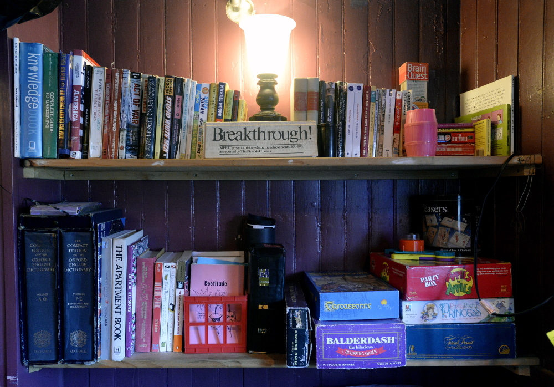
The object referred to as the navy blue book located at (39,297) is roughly 319 mm long.
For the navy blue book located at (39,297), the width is 89 mm.
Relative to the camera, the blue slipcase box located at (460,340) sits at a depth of 1086 mm.
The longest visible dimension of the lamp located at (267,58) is 290 mm.
